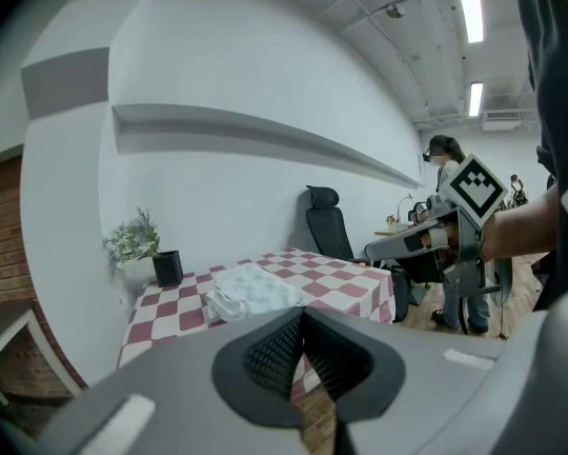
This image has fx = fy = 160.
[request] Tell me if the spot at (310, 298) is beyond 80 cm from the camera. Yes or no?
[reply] no
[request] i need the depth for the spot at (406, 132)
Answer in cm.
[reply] 241.1
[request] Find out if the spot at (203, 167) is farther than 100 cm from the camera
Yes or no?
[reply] no
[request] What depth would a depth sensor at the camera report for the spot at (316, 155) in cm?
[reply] 116.4
